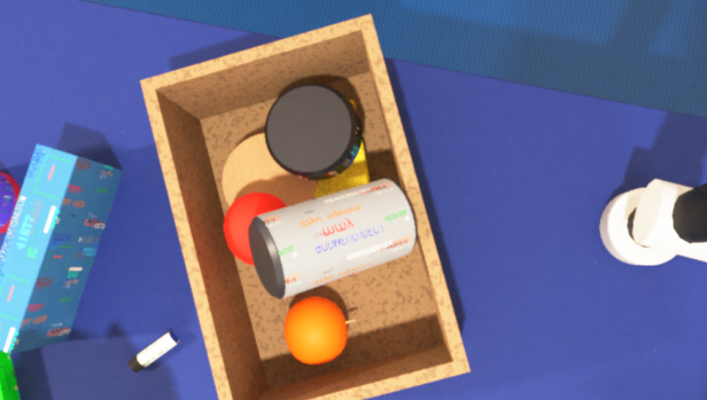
which one is more distant the can @ (x=332, y=237) or the battery @ (x=153, y=352) The battery
What distance separates pixel (x=210, y=296) from the camera? A rough figure will do. 53 centimetres
What's the 3D distance the can @ (x=332, y=237) to pixel (x=247, y=279)? A rough figure will do. 19 centimetres
Let me know the depth of pixel (x=68, y=320). A rough figure will do. 64 centimetres
Camera-to-pixel (x=382, y=344) range? A rough figure will do. 62 centimetres
Can you estimate how far the battery @ (x=153, y=352) is from pixel (x=203, y=149)? A rough figure will do. 21 centimetres
